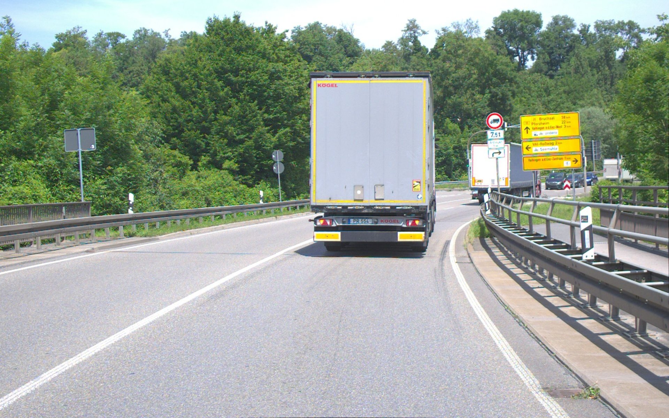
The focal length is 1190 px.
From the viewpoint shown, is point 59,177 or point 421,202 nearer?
point 421,202

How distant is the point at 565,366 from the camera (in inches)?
402

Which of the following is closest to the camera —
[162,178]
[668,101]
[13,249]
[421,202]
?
[421,202]

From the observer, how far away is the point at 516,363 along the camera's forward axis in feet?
34.2

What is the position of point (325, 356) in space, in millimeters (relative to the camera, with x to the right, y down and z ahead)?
(-64, 1358, 10755)

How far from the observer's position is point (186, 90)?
64801mm

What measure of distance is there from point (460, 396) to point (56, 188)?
28237 mm

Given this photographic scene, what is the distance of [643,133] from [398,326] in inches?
944

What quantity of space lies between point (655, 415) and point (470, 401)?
1.37m

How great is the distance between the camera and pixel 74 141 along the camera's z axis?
36454 millimetres

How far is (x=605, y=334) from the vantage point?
1170 cm

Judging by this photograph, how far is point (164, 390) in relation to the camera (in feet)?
29.5

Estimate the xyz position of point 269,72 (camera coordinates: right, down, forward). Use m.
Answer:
(-3.44, -7.21, 65.63)

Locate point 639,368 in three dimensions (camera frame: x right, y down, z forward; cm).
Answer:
(246, 131, 956)

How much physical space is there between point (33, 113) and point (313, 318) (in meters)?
23.8

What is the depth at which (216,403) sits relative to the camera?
8.32 meters

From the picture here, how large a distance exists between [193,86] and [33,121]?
2978 centimetres

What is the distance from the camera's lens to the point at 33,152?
35388 mm

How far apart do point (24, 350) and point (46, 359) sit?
2.30 ft

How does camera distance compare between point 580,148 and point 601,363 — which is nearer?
point 601,363

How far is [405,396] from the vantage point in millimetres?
8696

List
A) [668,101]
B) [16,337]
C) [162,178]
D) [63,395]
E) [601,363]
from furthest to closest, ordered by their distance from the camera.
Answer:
[162,178]
[668,101]
[16,337]
[601,363]
[63,395]

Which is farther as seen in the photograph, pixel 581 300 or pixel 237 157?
pixel 237 157
